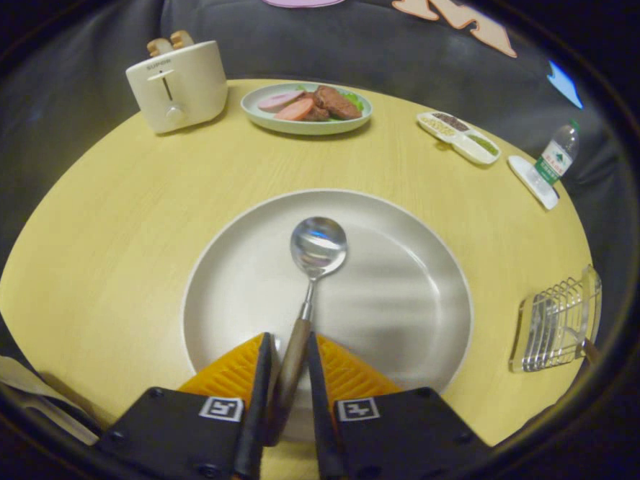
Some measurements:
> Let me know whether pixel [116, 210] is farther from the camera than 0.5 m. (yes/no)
no
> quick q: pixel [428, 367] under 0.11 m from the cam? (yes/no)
no
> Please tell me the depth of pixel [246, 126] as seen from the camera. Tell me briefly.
It's 0.320 m away.
